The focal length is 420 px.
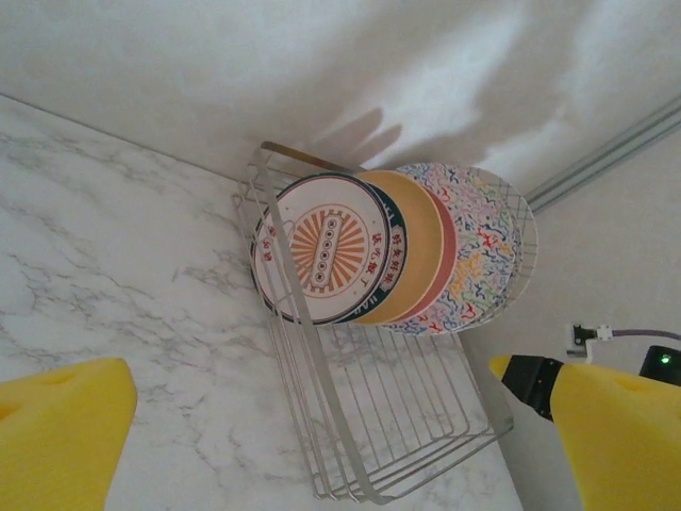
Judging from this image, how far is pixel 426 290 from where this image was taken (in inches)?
19.42

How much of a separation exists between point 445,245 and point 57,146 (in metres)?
0.435

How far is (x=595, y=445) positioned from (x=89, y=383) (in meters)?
0.099

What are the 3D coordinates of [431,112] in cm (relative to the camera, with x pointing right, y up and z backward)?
(12.6, 19.3, -56.8)

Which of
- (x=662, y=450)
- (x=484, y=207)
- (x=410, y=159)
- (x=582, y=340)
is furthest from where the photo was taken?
(x=410, y=159)

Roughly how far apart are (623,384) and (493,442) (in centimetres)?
72.1

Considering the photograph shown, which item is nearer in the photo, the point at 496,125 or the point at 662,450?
the point at 662,450

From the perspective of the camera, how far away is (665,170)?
0.669 metres

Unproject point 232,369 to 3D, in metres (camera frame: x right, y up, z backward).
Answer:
(-0.112, -0.122, -0.437)

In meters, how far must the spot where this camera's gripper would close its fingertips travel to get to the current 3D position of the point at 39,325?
0.346

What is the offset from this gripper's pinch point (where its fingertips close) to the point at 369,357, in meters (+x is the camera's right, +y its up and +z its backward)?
(0.043, -0.119, -0.503)

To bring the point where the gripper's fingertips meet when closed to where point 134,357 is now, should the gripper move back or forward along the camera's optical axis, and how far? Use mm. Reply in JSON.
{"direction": "forward", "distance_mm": 280}

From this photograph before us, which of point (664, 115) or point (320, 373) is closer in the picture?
point (320, 373)

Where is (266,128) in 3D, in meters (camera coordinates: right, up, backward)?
(-0.093, 0.160, -0.532)

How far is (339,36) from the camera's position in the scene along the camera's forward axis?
1.455 feet

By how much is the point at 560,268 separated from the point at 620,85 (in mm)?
314

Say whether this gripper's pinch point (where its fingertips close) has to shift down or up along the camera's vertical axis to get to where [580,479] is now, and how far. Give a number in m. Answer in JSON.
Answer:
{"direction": "down", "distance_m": 0.017}

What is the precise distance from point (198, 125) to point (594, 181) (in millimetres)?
675

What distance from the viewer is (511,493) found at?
2.174 ft

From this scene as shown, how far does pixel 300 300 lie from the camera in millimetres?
413

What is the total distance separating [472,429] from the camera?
0.682 meters

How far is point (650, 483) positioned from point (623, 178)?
0.798m

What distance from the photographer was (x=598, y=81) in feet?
1.906

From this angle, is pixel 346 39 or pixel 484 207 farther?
pixel 484 207

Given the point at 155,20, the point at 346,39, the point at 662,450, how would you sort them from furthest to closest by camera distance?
1. the point at 346,39
2. the point at 155,20
3. the point at 662,450

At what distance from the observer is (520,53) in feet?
1.676

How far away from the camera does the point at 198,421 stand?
38.5cm
